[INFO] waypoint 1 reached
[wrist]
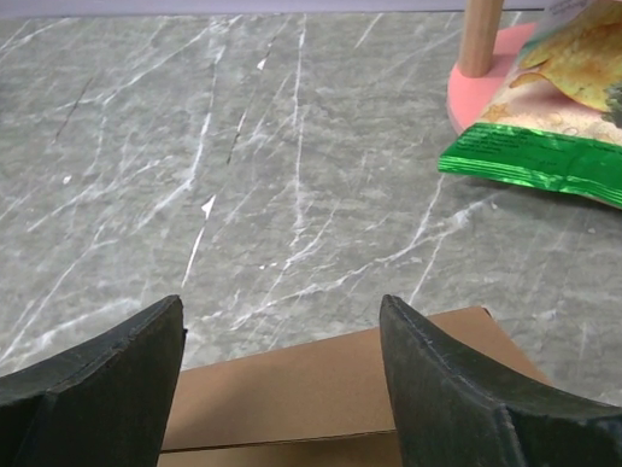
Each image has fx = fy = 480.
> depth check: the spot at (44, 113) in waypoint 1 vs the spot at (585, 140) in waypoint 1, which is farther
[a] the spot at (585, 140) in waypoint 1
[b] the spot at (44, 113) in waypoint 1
b
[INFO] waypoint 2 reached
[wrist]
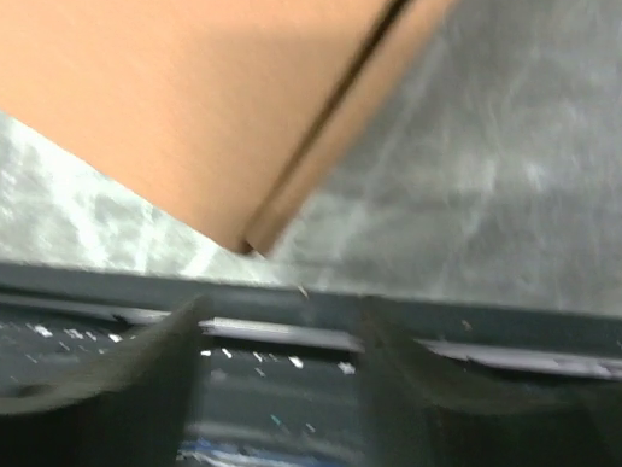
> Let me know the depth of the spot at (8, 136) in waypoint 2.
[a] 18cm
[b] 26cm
a
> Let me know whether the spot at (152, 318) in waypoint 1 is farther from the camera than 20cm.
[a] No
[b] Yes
a
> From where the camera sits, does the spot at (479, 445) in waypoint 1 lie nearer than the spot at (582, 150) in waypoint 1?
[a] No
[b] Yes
b
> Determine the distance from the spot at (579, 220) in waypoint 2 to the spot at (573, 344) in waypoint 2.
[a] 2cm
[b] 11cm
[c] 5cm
c
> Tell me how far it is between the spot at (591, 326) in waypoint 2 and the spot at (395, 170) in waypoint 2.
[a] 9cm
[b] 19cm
a
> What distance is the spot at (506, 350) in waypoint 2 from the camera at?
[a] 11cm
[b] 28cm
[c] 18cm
c
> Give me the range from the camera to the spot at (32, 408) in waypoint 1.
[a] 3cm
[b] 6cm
b
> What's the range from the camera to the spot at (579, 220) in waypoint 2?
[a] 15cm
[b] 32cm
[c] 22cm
a
